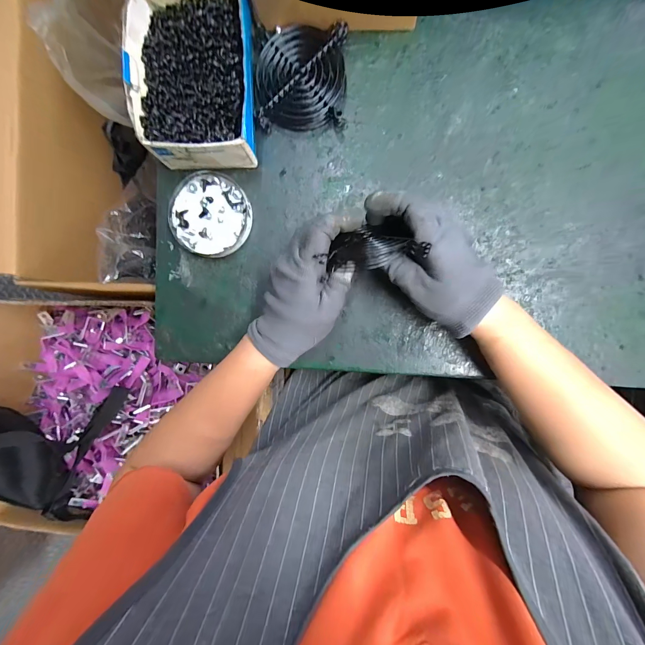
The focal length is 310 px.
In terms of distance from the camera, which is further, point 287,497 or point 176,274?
point 176,274

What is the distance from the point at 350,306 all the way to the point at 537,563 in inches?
9.33

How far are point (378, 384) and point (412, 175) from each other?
0.767 ft

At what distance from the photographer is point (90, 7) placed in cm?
49.7

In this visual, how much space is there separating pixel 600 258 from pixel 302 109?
33.6 cm

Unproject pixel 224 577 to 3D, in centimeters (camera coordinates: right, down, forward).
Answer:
(-5.4, 14.1, 17.2)

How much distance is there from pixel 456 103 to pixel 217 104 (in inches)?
9.42

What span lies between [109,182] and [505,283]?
29.64 inches

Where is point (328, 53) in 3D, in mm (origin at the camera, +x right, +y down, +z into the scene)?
(6, -263, 304)

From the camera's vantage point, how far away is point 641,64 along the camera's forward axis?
0.294 m

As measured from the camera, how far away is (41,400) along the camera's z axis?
555 mm

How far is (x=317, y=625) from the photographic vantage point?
0.147m

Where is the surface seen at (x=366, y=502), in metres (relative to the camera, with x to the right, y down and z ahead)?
(0.029, 0.119, 0.206)

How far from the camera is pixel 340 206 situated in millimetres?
327

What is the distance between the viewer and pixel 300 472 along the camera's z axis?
0.229m

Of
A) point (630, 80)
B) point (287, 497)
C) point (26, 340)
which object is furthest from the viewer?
point (26, 340)

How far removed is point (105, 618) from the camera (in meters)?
0.153

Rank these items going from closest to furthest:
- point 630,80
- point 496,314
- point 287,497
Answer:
point 287,497, point 496,314, point 630,80

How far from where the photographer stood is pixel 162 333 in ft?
1.151

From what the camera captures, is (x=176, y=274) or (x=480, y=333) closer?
(x=480, y=333)

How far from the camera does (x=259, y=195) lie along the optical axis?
335 mm

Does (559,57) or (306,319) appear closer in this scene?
(306,319)

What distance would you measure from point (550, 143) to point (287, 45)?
274mm
